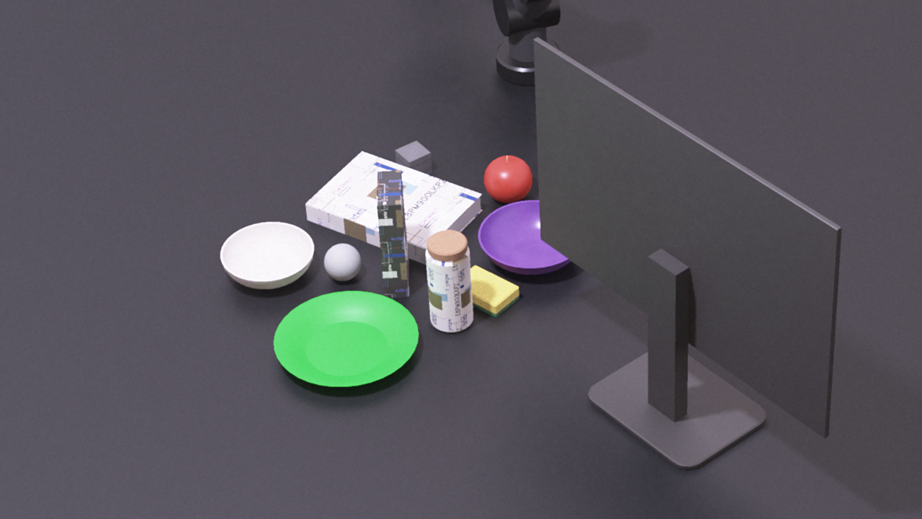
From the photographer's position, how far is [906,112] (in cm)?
407.3

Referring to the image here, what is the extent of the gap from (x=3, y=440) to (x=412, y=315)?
632 millimetres

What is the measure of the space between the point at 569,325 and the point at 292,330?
41.2 cm

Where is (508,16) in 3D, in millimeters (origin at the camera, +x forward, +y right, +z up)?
(4094, 78, 400)

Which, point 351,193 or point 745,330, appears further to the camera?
point 351,193

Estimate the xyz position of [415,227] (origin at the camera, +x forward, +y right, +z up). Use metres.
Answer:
(3.848, -0.070, 0.050)

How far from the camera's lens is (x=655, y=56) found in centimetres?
422.9

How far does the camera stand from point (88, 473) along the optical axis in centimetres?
350.6

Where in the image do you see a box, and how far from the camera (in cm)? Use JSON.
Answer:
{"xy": [392, 233], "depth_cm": 369.0}

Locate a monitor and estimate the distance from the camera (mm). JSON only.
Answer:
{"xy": [686, 265], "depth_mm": 3361}

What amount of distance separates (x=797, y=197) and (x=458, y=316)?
0.61 m

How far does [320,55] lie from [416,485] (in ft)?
3.52

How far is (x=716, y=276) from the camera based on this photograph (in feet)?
10.88

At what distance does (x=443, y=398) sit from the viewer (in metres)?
3.59

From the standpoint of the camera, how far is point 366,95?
4181 mm

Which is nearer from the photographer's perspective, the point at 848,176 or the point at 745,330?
the point at 745,330

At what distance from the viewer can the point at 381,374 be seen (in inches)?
142.01

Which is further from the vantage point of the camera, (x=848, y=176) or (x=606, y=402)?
(x=848, y=176)

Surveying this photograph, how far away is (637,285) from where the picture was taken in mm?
3480
